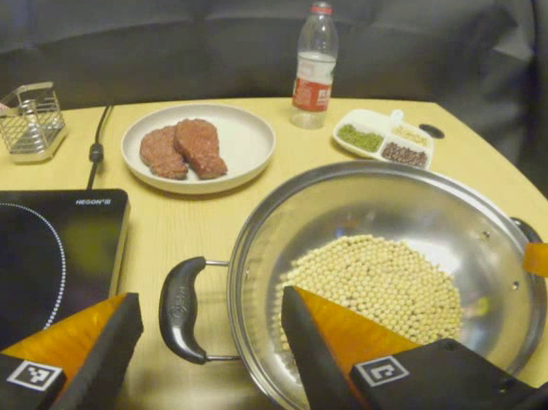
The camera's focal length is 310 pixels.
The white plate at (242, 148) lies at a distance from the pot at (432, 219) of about 25.6 cm.
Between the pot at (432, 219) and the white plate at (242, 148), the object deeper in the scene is the white plate.
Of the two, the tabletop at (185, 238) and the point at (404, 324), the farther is the tabletop at (185, 238).
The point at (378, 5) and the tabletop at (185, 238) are 58.7 cm apart.
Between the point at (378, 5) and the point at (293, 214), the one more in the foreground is the point at (293, 214).
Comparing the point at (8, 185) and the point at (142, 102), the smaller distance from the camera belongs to the point at (8, 185).
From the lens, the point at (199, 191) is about 31.8 cm away.
